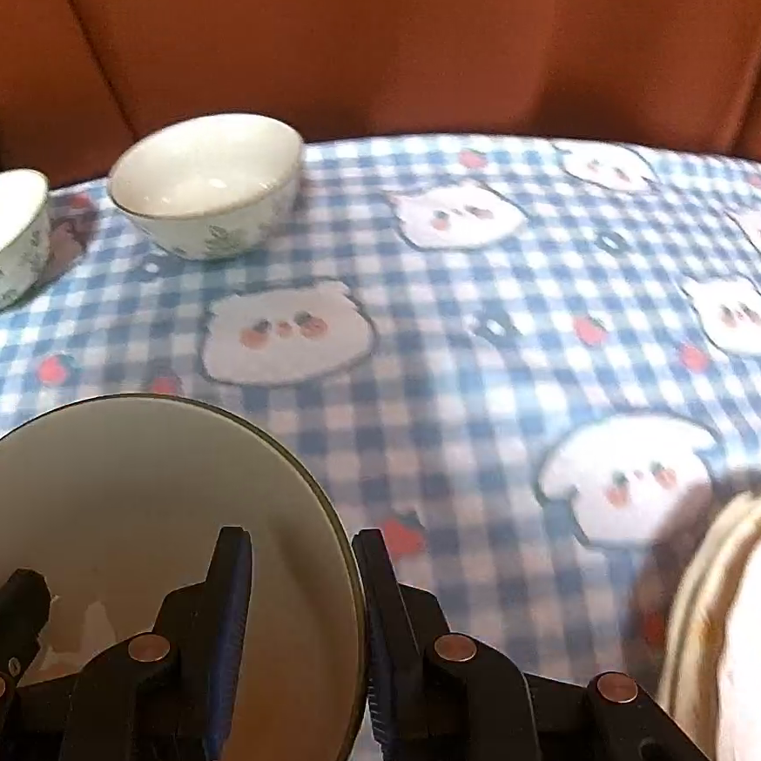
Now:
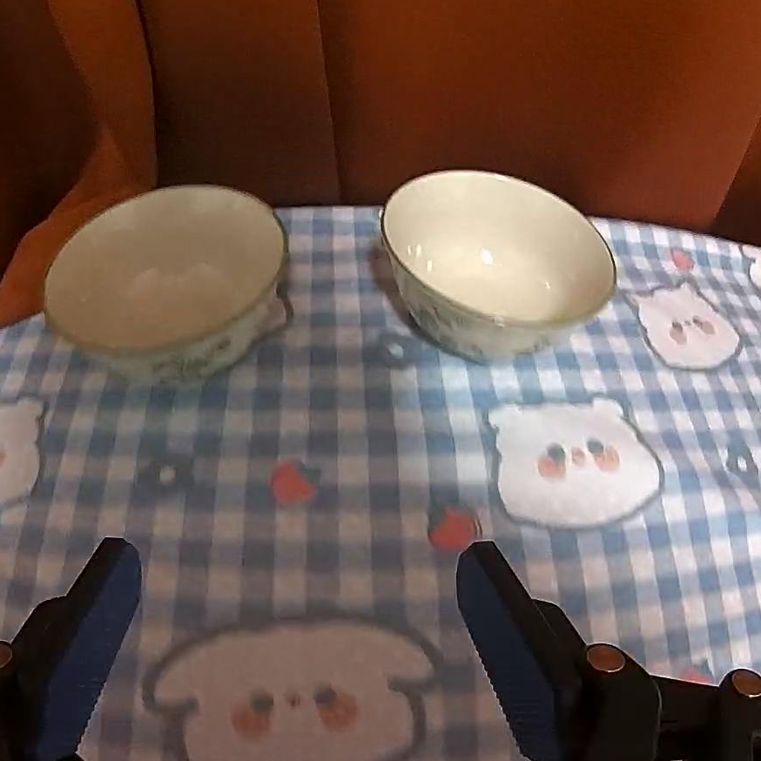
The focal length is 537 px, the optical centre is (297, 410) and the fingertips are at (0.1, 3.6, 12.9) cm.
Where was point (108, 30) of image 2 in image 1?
out of view
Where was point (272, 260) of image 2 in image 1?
[39, 214]
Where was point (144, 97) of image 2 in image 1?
out of view
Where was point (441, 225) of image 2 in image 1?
[176, 166]
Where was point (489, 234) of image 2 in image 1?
[213, 164]
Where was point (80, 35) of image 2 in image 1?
out of view
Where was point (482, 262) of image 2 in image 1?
[212, 187]
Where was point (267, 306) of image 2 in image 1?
[29, 244]
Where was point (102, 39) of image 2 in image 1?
out of view
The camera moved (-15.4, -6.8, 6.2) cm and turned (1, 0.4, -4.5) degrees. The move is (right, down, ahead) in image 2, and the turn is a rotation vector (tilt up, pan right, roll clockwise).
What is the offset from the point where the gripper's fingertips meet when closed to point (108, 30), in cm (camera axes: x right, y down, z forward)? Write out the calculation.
In image 1: out of view, so can't triangulate
Depth by eye ≈ 21.3 cm
Right of the camera ≈ -9.7 cm
Down from the camera ≈ -19.6 cm
Offset = (right, down, depth) − fingertips = (-9.7, -19.6, 21.3) − (0.1, 3.6, 12.9) = (-9.8, -23.2, 8.4) cm
Between the fingers? no
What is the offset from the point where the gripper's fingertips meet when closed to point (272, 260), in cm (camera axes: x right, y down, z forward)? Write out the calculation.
In image 1: (39, 214)
Lens distortion: too large to triangulate
Depth by eye ≈ 25.8 cm
Right of the camera ≈ -1.2 cm
Down from the camera ≈ -7.4 cm
Offset = (right, down, depth) − fingertips = (-1.2, -7.4, 25.8) − (0.1, 3.6, 12.9) = (-1.3, -11.0, 12.9) cm
Between the fingers? no
